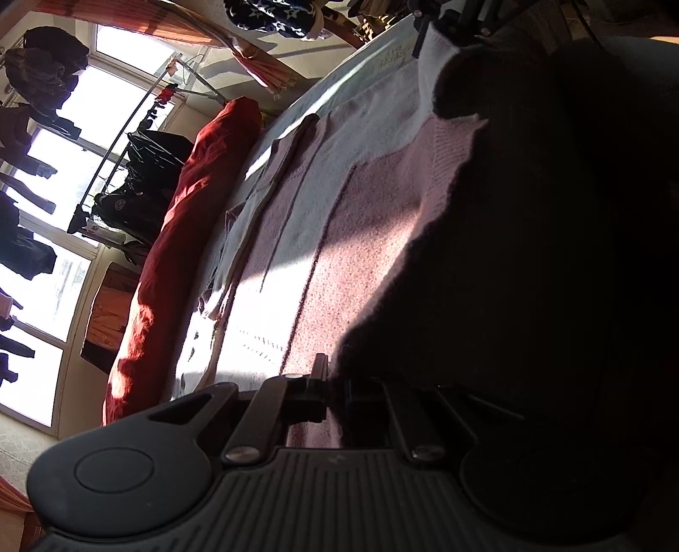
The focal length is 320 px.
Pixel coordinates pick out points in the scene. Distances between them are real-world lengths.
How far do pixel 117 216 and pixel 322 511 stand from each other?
1.82 m

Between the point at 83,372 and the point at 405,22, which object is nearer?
the point at 405,22

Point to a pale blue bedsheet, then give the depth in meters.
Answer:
[374, 68], 0.395 meters

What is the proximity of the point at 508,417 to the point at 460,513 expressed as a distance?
0.120 feet

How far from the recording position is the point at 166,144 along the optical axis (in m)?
1.54

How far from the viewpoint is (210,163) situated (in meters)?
0.87

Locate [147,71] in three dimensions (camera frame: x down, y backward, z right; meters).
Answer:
(-2.027, -2.059, -1.786)

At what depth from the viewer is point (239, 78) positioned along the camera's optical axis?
6.313ft

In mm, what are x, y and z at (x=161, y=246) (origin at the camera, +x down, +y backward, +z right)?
(-114, -790, -492)

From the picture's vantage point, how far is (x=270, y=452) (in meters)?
0.06

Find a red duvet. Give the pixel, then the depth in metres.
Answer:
(187, 238), 0.796 metres

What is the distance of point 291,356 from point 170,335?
0.63m

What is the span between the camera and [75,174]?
181.7cm

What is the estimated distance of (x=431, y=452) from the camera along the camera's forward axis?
5.9 cm

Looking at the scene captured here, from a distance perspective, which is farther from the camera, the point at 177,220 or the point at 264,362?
the point at 177,220

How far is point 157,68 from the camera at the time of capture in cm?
204.3

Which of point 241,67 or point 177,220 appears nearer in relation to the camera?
point 177,220

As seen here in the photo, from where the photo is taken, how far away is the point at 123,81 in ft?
6.45

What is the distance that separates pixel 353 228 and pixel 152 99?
2.87m

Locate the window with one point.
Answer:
[115, 94]
